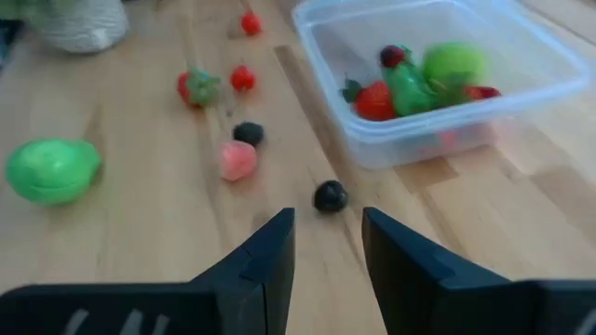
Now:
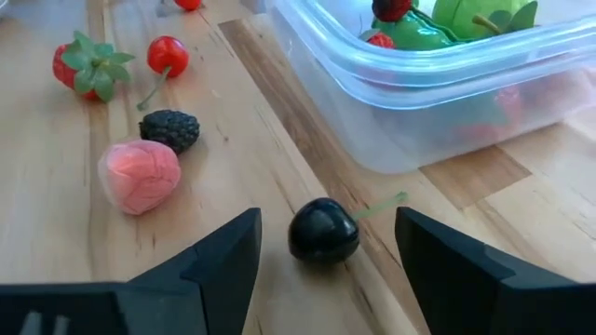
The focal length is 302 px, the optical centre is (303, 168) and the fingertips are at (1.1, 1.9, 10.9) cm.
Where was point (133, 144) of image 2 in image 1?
[233, 144]
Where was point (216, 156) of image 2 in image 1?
[273, 149]
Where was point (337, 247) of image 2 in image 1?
[336, 204]
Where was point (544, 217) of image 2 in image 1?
[456, 200]
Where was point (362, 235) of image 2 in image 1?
[350, 200]
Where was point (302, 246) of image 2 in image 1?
[319, 202]
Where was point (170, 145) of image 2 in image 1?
[252, 144]
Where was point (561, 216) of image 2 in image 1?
[466, 201]
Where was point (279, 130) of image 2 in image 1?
[311, 135]
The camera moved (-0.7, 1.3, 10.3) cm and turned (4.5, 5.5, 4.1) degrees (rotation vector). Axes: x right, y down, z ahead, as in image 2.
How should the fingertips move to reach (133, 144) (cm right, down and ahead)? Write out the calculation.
Same point in image 1: (233, 144)
Lens distortion: small
Corrected for the turn = (233, 144) rotated by (-4.5, -5.5, -4.1) degrees = (201, 174)
Shift in x = 201 - 133 = 68 px
Pixels from centre = 201 - 303 = -102 px
Depth = (focal length * move right - pixels from centre * move ahead) / shift = (302 * (-0.7) - (-102) * 10.3) / 68 = (-211.4 - (-1050.6)) / 68 = 839.2 / 68 = 12.3 cm
Right of the camera = (x - centre x) * depth / focal length = (133 - 303) * 12.3 / 302 = -6.9 cm
Down from the camera = (y - centre y) * depth / focal length = (144 - 168) * 12.3 / 302 = -1.0 cm
From the fingertips = (right, down, depth) - fingertips = (-6.9, -1.0, 12.3) - (1.1, 1.9, 10.9) = (-8.0, -2.9, 1.4) cm
Would closing now pinch that exact spot? no
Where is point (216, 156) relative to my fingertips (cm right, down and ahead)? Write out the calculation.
Same point in image 1: (273, 149)
Lens distortion: small
Corrected for the turn = (273, 149) rotated by (-4.5, -5.5, -4.1) degrees = (243, 176)
Shift in x = 243 - 216 = 27 px
Pixels from centre = 243 - 303 = -60 px
Depth = (focal length * move right - pixels from centre * move ahead) / shift = (302 * (-0.7) - (-60) * 10.3) / 27 = (-211.4 - (-618)) / 27 = 406.6 / 27 = 15.1 cm
Right of the camera = (x - centre x) * depth / focal length = (216 - 303) * 15.1 / 302 = -4.4 cm
Down from the camera = (y - centre y) * depth / focal length = (156 - 168) * 15.1 / 302 = -0.6 cm
From the fingertips = (right, down, depth) - fingertips = (-4.4, -0.6, 15.1) - (1.1, 1.9, 10.9) = (-5.5, -2.5, 4.2) cm
Would closing now pinch that exact spot? no
